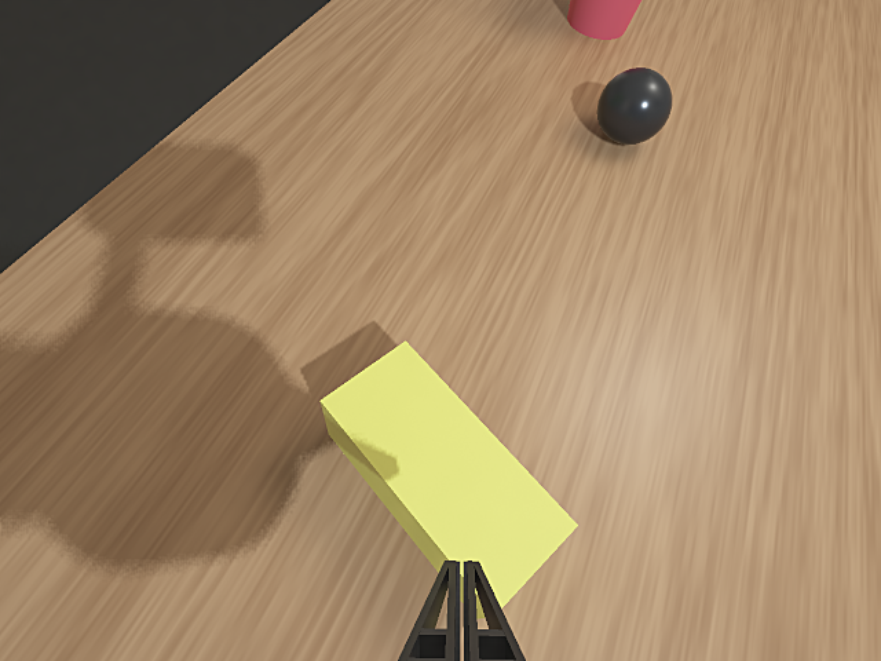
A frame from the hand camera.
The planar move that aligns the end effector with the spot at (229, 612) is 3.6 inches left and 2.3 inches down.
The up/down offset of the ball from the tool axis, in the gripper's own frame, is 6.9 inches up.
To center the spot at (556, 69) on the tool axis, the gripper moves 3.0 inches right and 9.0 inches up.
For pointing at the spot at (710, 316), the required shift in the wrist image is up.
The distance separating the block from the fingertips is 2.5 inches.
